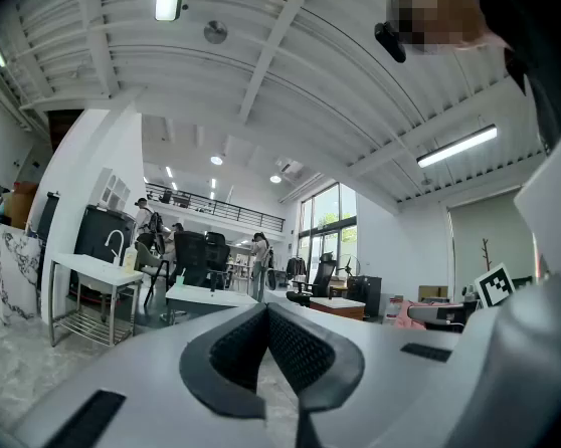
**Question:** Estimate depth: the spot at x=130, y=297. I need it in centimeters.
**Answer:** 89.2 cm

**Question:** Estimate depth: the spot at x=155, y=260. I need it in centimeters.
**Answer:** 150.8 cm

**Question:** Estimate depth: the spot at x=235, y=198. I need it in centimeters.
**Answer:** 695.6 cm

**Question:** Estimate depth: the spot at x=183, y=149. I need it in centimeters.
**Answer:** 583.8 cm

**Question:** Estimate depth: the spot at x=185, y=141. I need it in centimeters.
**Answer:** 585.1 cm

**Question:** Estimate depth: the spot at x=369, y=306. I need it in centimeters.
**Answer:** 278.7 cm

